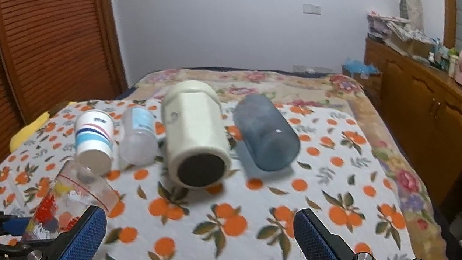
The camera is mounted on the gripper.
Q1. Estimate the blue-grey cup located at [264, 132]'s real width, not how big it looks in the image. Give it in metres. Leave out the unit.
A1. 0.062

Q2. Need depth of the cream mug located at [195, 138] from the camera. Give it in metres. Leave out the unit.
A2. 0.231

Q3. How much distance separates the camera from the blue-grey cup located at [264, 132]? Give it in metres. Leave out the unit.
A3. 0.258

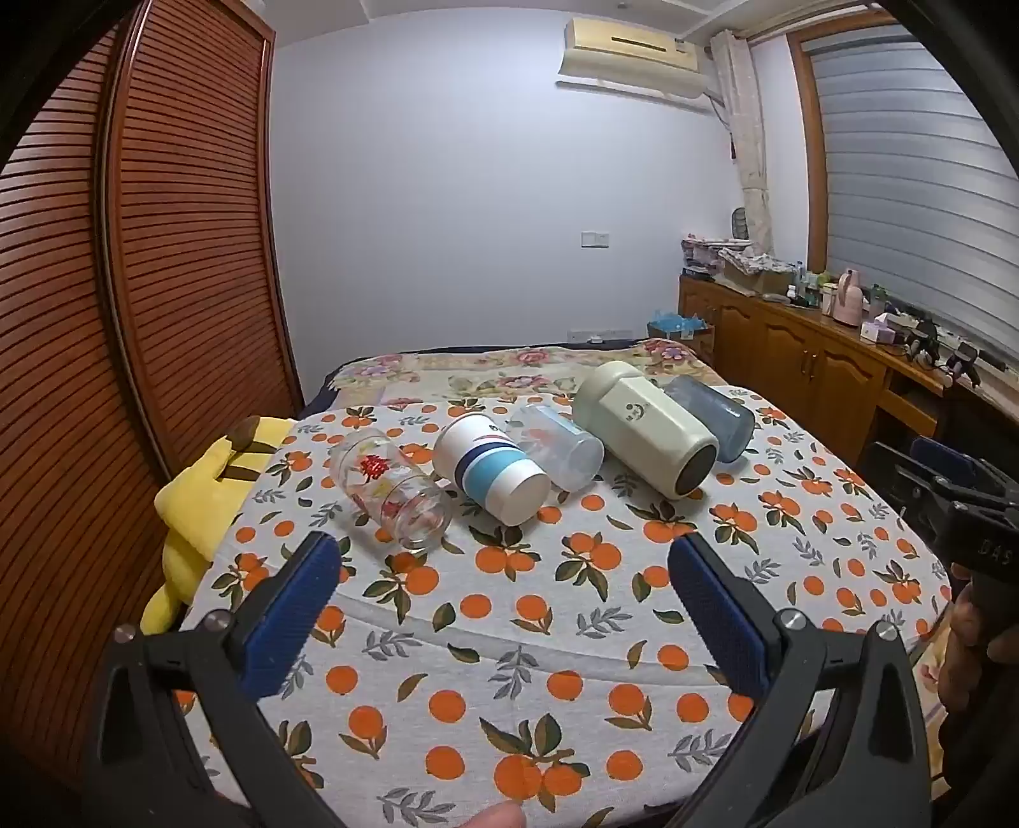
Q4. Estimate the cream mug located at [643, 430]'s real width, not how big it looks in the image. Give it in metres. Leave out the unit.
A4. 0.073

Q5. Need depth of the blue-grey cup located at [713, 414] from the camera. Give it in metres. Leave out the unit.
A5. 0.363

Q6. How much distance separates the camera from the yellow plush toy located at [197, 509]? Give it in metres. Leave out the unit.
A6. 0.399

